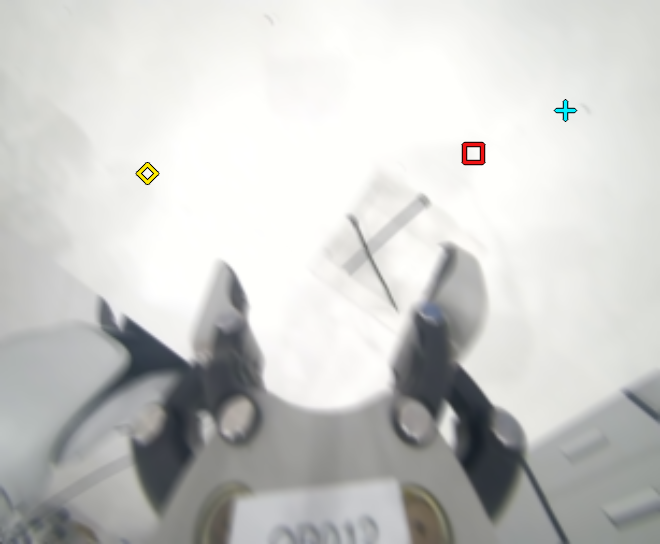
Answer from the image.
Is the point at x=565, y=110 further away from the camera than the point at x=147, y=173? No
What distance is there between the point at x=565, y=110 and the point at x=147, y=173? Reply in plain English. 36.9 centimeters or so.
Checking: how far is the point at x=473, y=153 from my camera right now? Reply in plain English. Looks like 17.7 centimeters.
